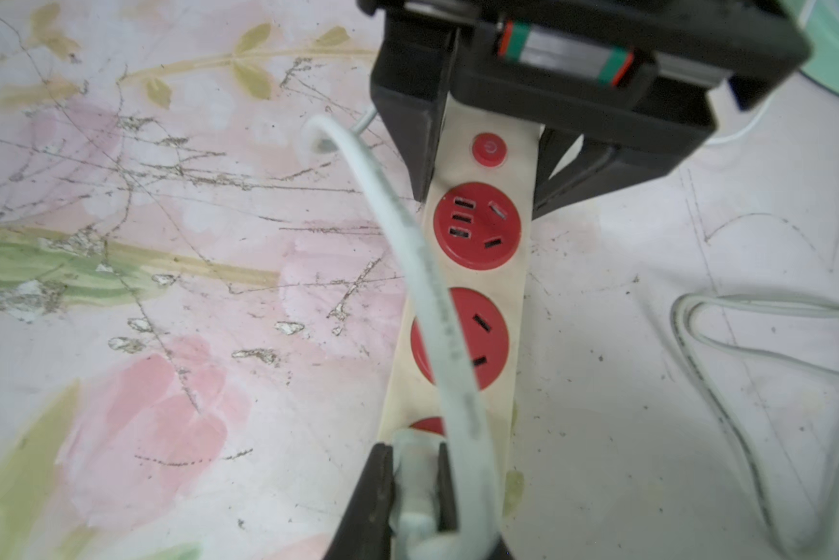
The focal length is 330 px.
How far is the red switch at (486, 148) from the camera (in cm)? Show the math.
Physical size ≈ 1.6 cm
Edges: (472, 144), (506, 155)
Apparent size = sqrt((506 - 472)^2 + (155 - 144)^2) = 36 px
Depth = focal length * physical size / apparent size = 330 * 1.6 / 36 = 14.7 cm
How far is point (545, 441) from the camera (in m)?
0.148
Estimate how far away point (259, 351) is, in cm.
14.9
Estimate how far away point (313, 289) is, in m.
0.157
